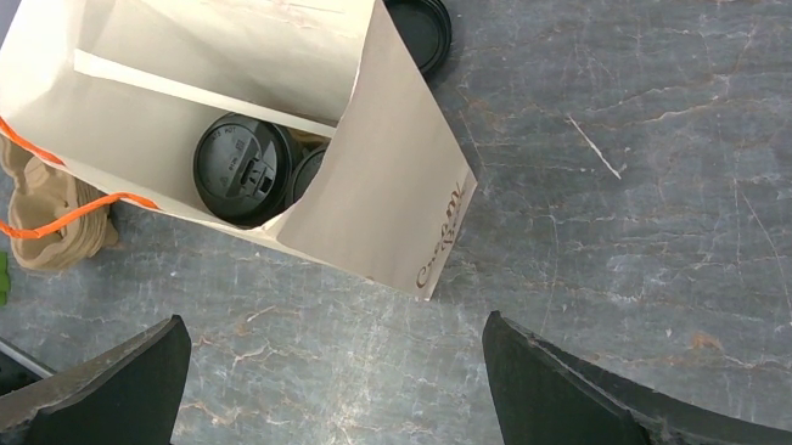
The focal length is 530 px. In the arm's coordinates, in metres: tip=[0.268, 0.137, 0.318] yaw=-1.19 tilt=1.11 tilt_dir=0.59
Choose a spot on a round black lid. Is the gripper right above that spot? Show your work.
Round black lid: at (417, 18)
Spot straight below the gripper: (484, 353)
Offset right in the image ≈ -0.042 m
Offset up in the image ≈ 0.303 m
Image right, in the arm's axes = (cos(yaw), sin(yaw)) = (cos(-1.19), sin(-1.19)) = (0.372, -0.928)
Image up, in the arm's axes = (-sin(yaw), cos(yaw)) = (0.928, 0.372)
Move = offset right × image right + offset up × image up = -0.042 × (0.372, -0.928) + 0.303 × (0.928, 0.372) = (0.266, 0.152) m
Goal = tip + move = (0.268, 0.137) + (0.266, 0.152) = (0.534, 0.289) m
Length of the move = √(0.266² + 0.152²) = 0.306 m
Lined up (within 0.02 m)? 0.306 ≥ 0.02, so no
